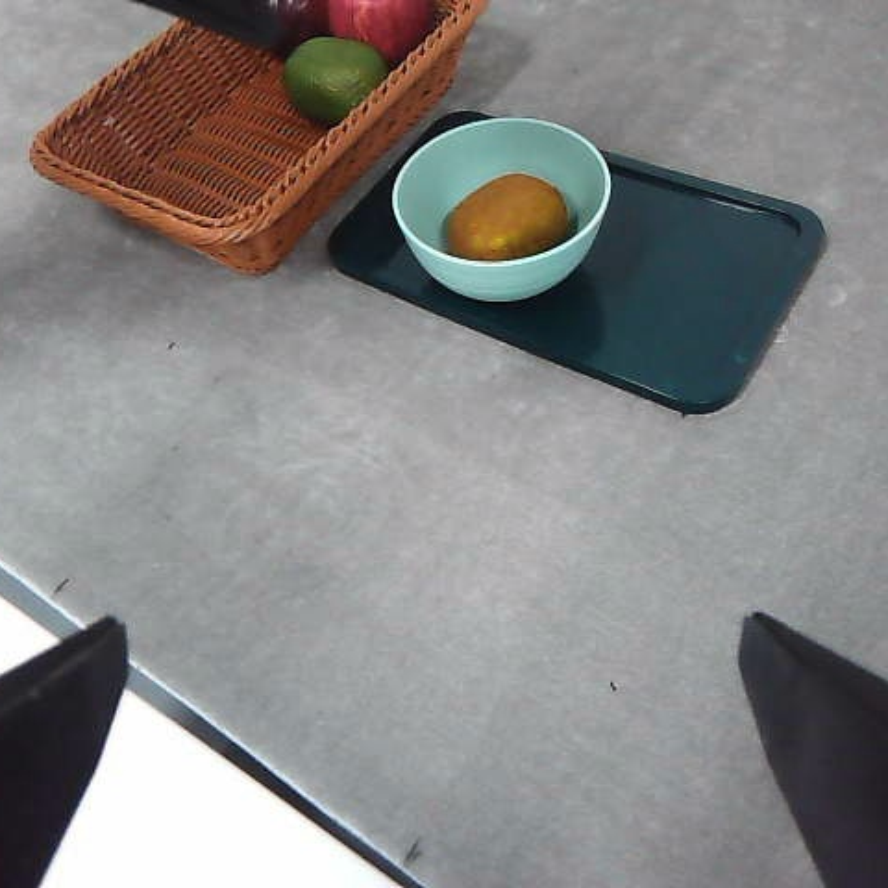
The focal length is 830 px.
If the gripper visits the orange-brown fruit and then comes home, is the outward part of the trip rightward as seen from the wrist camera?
yes

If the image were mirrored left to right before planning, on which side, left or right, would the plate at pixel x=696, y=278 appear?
left

